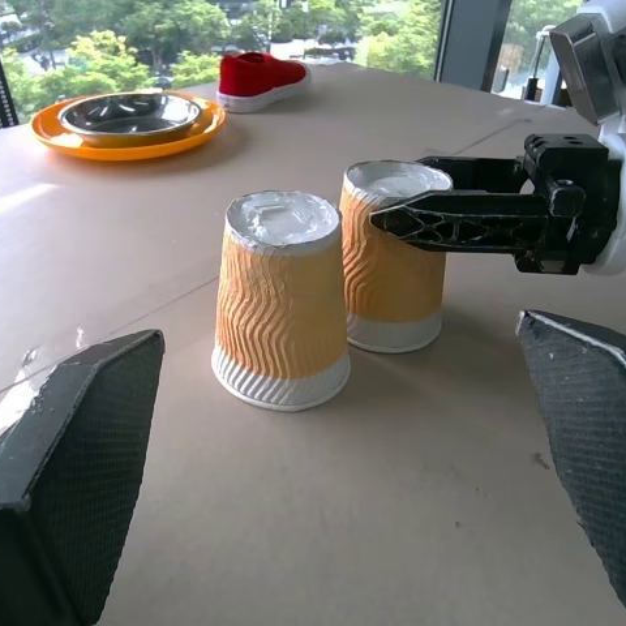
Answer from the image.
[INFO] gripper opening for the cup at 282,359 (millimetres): 61
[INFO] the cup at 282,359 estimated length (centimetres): 10.7
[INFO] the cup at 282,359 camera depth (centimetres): 25.3
